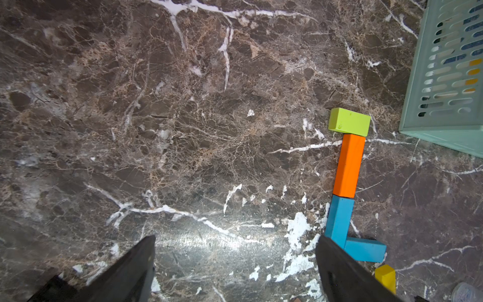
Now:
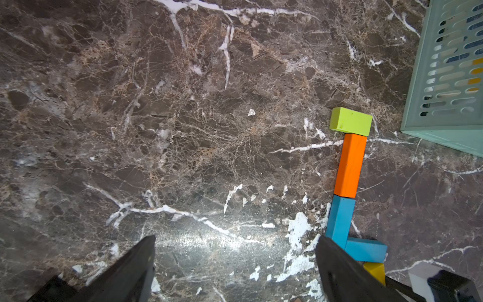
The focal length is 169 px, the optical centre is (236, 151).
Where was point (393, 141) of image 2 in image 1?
[391, 141]
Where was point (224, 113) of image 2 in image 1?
[224, 114]
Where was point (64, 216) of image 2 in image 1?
[65, 216]
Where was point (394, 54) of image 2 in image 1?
[391, 55]
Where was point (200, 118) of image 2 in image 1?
[200, 118]
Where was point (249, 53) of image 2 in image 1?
[249, 55]
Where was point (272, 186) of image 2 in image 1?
[271, 186]
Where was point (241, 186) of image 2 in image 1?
[240, 186]
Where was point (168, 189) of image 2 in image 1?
[168, 189]
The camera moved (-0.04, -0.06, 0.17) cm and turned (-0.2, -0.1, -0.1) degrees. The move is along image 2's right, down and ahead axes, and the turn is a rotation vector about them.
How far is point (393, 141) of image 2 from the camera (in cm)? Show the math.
In image 1: (391, 141)
Lens distortion: small
Corrected for the turn = (391, 141) rotated by (0.2, 0.1, 0.1) degrees = (392, 141)
Shift in x = 392 - 393 = -1 px, too small to triangulate
Estimated depth ≈ 29.0 cm
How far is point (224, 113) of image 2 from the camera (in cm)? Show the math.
In image 1: (224, 114)
Lens distortion: small
Corrected for the turn = (224, 114) rotated by (0.2, 0.1, 0.1) degrees = (224, 113)
Shift in x = 224 - 224 = 0 px, too small to triangulate
Estimated depth ≈ 21.4 cm
